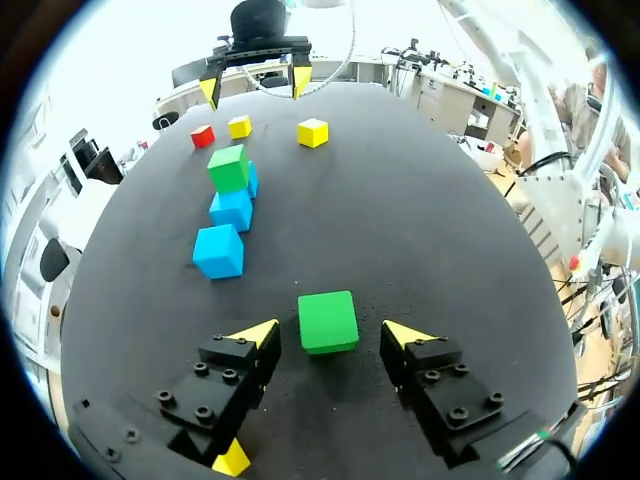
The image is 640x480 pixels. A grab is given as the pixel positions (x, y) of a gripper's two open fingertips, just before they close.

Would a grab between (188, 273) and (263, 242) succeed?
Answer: Yes

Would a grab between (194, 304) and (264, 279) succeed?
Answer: No

